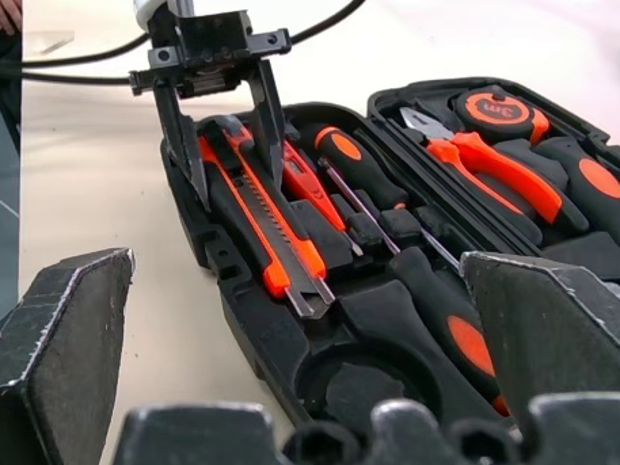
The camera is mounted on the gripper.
What's the depth to the spot at column 579, row 351 in cm?
7.0 centimeters
So how far away from us is the spot at column 502, row 265 in this picture in cm?
9.1 centimeters
Estimate, in the real 3D scene, the distance from the spot at column 600, row 364 to the spot at column 502, row 265. Use cm.
2.7 centimeters
How much farther from the camera is the spot at column 524, row 160 than the spot at column 34, row 336 in cm?
29.2 centimeters
What's the distance to the spot at column 600, row 364 from the camera position in cm?
6.6 centimeters
Which is at a greater distance from the camera, the spot at column 613, row 349 or the spot at column 45, row 22?
The spot at column 45, row 22
Let me check the distance from the spot at column 524, row 160 to the spot at column 45, row 22. Use cm.
46.3 centimeters
